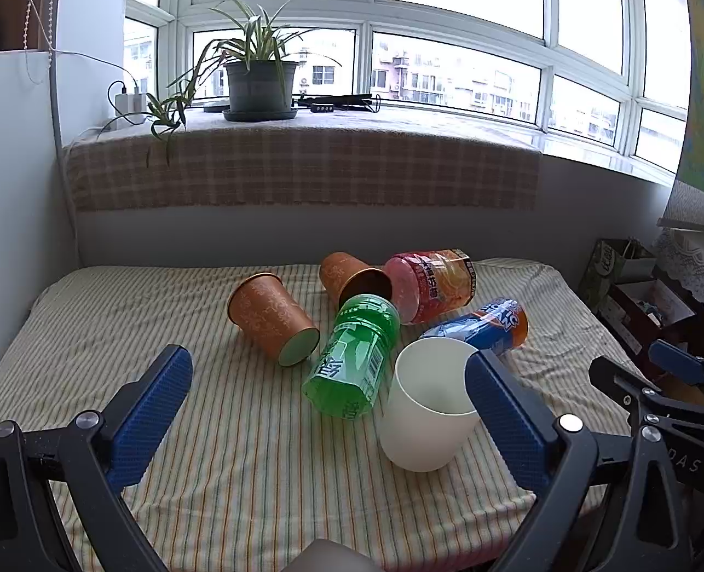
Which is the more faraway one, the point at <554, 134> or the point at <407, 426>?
The point at <554, 134>.
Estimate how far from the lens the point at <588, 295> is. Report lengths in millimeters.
767mm.
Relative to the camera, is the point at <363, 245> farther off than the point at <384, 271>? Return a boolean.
True
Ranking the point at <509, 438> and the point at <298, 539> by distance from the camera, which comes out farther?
The point at <298, 539>.
